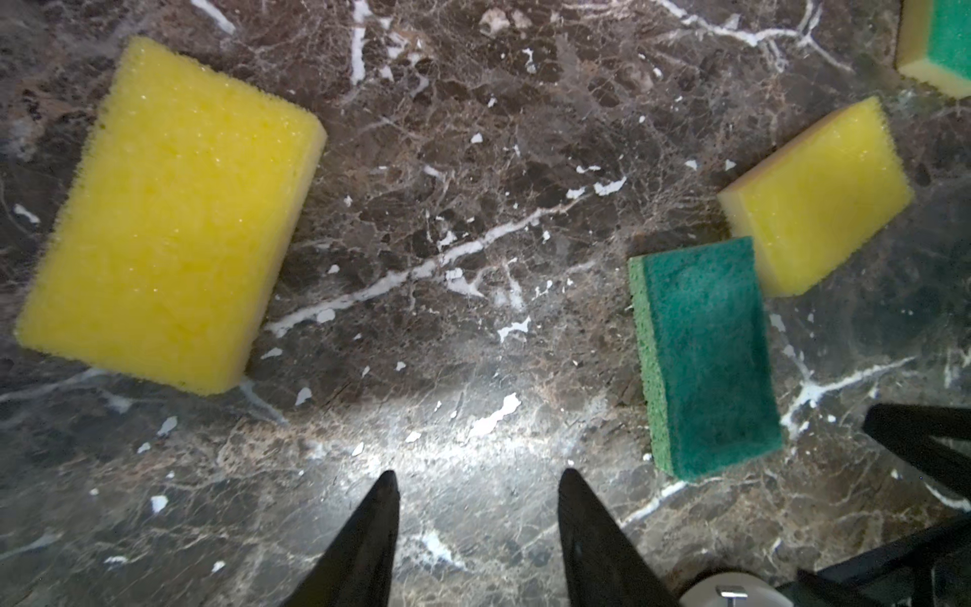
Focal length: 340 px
To guard the green sponge near x=713, y=414 against a sideways collision with the yellow sponge near x=177, y=218, on which side of the green sponge near x=713, y=414 should a bumper go, left or right? Left.
Which way should a virtual pan shift the view, right or left, so that the green sponge near x=713, y=414 drifts toward the centre? Right.
